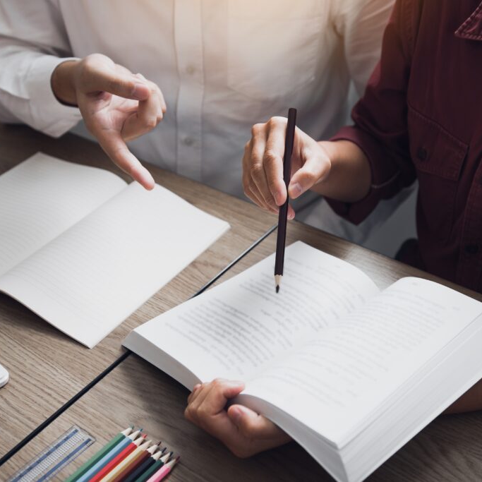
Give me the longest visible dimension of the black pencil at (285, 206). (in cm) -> Judging from the image, the black pencil at (285, 206) is about 16.2 centimetres long.
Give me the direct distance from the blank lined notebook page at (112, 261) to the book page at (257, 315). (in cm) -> The book page at (257, 315) lies at a distance from the blank lined notebook page at (112, 261) of about 16.4 centimetres.
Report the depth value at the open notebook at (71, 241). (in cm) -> The open notebook at (71, 241) is at a depth of 80.6 centimetres.
